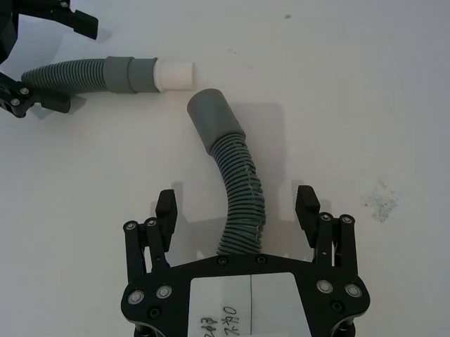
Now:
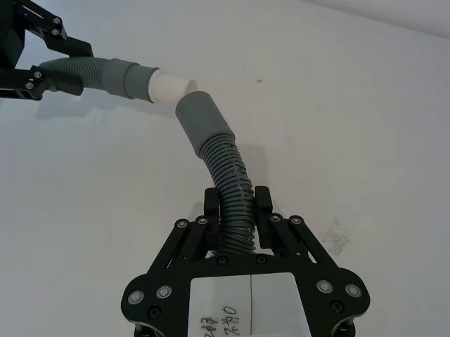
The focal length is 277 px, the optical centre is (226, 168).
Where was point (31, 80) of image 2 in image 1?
moved
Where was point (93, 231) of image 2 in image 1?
[98, 193]
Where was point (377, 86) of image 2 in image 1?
[436, 18]
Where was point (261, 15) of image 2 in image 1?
out of view
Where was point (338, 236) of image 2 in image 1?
[383, 200]
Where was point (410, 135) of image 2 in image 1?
out of view
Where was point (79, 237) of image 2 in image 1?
[83, 200]
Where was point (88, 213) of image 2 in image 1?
[92, 173]
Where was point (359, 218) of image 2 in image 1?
[410, 179]
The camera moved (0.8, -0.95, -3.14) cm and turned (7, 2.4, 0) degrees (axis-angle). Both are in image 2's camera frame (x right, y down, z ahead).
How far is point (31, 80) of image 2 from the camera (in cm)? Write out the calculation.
Same point in image 1: it moved, so can't triangulate
Depth ≈ 18.6 cm
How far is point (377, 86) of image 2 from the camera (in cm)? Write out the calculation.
Same point in image 1: (436, 18)
Lens distortion: small
Corrected for the turn = (436, 18) rotated by (-7, -2.4, 0) degrees = (408, 63)
Disparity in x = 408 - 377 = 31 px
Pixels from centre = 408 - 226 = 182 px
Depth = (focal length * move right - pixels from centre * move ahead) / disparity = (277 * 0.8 - 182 * (-3.14)) / 31 = (221.6 - (-571.48)) / 31 = 793.08 / 31 = 25.6 cm
